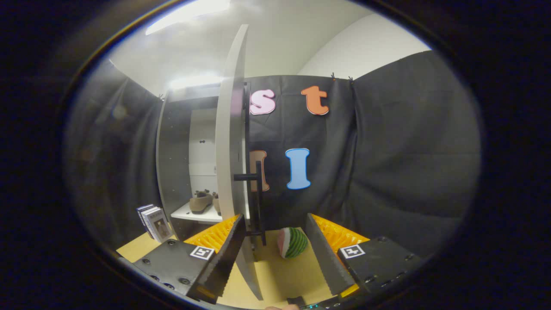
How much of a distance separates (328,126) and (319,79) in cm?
42.2

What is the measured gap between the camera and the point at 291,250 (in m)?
0.53

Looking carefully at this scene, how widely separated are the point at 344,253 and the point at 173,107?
741 millimetres

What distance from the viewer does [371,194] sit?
2.192 ft

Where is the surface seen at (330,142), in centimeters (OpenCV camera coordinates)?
(31.6, -12.7, 82.9)

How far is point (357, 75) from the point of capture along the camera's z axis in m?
0.73

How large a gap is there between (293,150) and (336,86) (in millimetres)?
600

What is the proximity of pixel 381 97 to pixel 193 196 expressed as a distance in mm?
1283

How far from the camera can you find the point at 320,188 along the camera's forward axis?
853 mm

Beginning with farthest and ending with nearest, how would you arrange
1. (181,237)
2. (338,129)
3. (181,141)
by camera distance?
(338,129), (181,141), (181,237)

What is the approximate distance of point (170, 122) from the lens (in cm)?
45.9

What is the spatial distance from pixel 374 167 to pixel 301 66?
1.78 meters

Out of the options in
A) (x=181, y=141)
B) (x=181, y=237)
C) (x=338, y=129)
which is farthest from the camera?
(x=338, y=129)

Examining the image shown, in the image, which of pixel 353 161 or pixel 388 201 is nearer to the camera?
pixel 388 201

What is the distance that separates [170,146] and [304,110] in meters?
0.79

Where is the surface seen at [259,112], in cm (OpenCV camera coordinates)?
(-12.9, -35.9, 85.8)

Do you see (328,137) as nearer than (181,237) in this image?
No

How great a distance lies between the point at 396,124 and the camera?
1.666 feet

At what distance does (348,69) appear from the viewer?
787mm

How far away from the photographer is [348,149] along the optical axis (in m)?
0.82

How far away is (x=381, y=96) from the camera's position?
568 millimetres

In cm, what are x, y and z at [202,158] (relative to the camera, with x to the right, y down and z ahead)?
(-43.1, -1.5, 71.6)

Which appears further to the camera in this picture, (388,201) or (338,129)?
(338,129)
